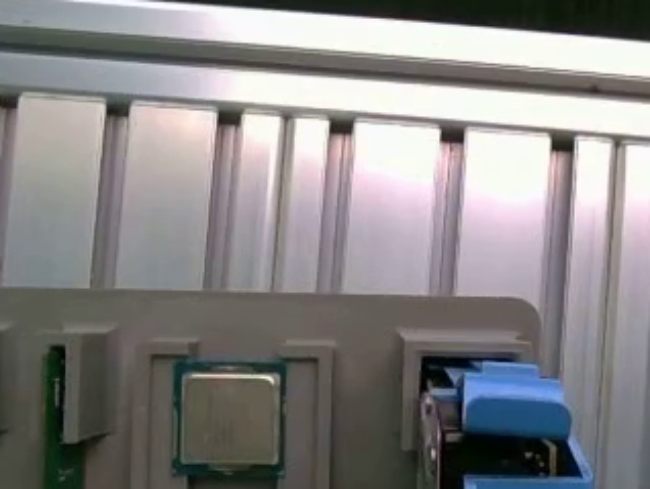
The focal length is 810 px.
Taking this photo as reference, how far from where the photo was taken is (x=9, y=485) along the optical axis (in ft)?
0.913

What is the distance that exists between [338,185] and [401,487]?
10.6 cm

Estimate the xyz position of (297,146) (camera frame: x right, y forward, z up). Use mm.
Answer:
(-9, 288, 34)

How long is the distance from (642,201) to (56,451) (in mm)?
212

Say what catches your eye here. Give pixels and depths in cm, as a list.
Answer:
- small square chip [227,416]: 26.3 cm

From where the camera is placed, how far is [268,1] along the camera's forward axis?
1.130 m

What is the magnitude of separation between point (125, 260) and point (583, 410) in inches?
6.54

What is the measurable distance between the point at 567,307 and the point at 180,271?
13.4 centimetres

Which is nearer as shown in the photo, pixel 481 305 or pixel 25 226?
pixel 481 305

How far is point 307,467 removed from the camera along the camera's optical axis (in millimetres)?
264

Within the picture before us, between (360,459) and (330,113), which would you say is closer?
(360,459)

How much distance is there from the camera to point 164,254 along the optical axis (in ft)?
0.944

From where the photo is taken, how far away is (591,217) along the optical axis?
0.276 m

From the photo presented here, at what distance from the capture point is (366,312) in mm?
273

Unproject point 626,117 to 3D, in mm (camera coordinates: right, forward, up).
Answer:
(106, 278, 45)

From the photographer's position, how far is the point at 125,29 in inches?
11.67

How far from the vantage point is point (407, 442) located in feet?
0.851
